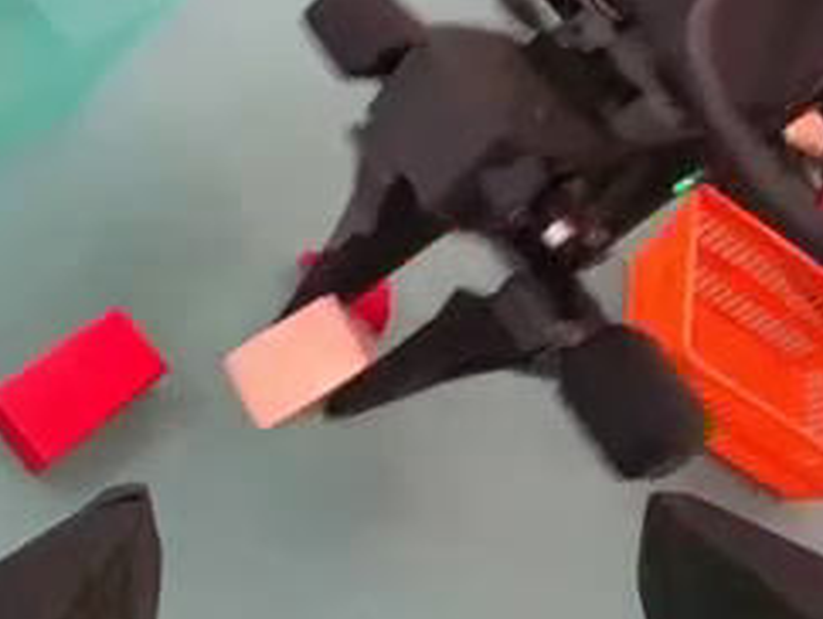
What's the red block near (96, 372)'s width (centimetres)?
3.0 cm
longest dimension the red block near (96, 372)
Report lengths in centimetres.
6.0 cm
